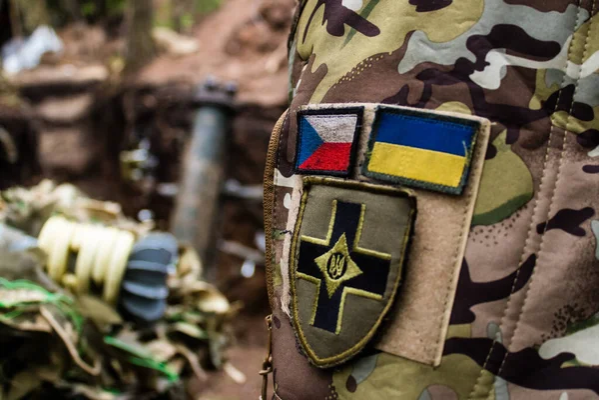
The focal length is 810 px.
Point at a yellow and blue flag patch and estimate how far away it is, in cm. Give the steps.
Position in the image: (420, 149)
Endpoints: (368, 144), (471, 154)
Size in the image = √((471 - 368)² + (154 - 144)²) = 103 px
True size ≈ 4.8 cm
Depth = focal length × true size / size in the image = 810 × 4.8 / 103 = 37.7 cm
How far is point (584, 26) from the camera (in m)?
0.37
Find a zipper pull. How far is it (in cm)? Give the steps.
Position in the image: (268, 359)
Endpoints: (264, 399), (271, 315)
Size in the image = √((271 - 264)² + (399 - 315)²) = 84 px
True size ≈ 4.6 cm
Depth = focal length × true size / size in the image = 810 × 4.6 / 84 = 44.4 cm
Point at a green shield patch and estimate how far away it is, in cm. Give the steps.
Position in the image: (345, 263)
Endpoints: (323, 365), (363, 183)
Size in the image = √((363 - 323)² + (365 - 183)²) = 186 px
True size ≈ 8.9 cm
Depth = focal length × true size / size in the image = 810 × 8.9 / 186 = 38.8 cm
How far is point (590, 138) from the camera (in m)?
0.37
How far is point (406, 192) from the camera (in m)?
0.38
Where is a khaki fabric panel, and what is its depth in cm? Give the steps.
Position in the image: (428, 253)
Endpoints: (424, 363), (434, 111)
Size in the image = √((434 - 424)² + (363 - 111)²) = 252 px
True size ≈ 11.8 cm
Depth = focal length × true size / size in the image = 810 × 11.8 / 252 = 37.9 cm
